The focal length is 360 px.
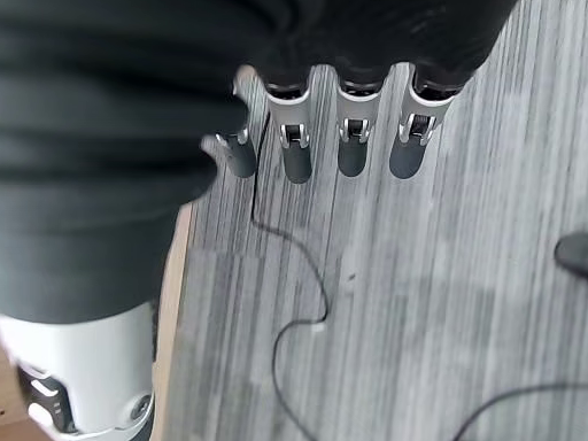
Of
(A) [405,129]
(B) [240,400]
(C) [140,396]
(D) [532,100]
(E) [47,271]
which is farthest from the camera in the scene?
(B) [240,400]

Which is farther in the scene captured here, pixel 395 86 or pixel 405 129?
pixel 395 86

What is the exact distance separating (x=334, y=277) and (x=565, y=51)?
1.607 feet

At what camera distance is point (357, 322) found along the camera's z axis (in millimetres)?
636

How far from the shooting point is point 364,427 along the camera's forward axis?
0.598m

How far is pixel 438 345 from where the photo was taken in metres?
0.578

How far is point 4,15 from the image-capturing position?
0.111ft

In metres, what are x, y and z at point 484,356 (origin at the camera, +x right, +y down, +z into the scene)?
(0.292, 0.209, 0.549)

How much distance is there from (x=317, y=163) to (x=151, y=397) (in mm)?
652

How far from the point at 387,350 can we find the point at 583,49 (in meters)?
0.539

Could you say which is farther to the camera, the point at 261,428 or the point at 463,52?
the point at 261,428

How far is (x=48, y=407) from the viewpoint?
0.064 metres

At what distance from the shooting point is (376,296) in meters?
0.631

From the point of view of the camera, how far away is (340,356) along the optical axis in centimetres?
63.7

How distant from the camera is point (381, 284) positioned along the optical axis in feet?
2.071

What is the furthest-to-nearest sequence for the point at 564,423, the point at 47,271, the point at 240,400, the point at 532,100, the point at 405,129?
the point at 240,400 → the point at 532,100 → the point at 564,423 → the point at 405,129 → the point at 47,271

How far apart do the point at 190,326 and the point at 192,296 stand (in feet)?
0.218

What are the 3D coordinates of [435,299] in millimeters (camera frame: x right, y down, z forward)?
(232, 130, 591)

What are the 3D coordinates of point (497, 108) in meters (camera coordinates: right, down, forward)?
(0.321, -0.174, 0.607)

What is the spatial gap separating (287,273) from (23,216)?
2.214 feet

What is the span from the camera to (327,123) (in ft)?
2.387

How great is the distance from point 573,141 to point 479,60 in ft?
1.926

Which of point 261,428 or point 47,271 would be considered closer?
point 47,271
